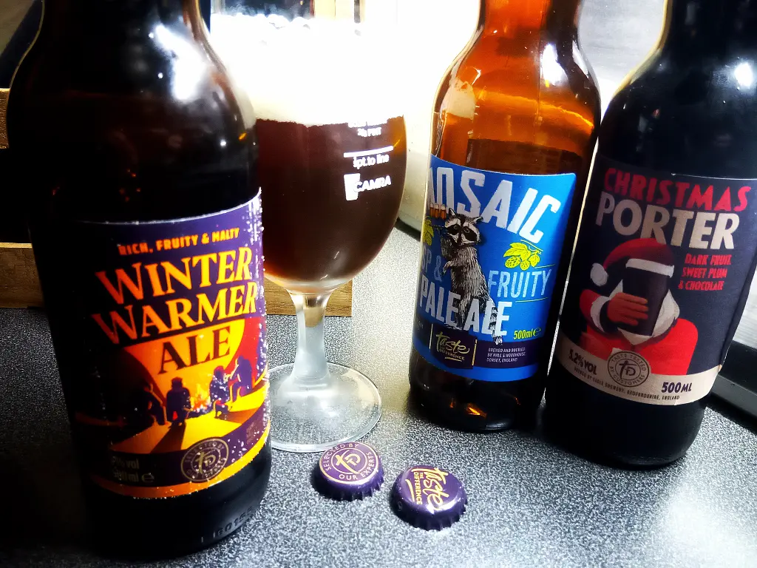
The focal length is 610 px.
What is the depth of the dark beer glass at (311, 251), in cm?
26.5
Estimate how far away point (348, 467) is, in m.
0.26
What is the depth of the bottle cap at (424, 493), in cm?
25.2
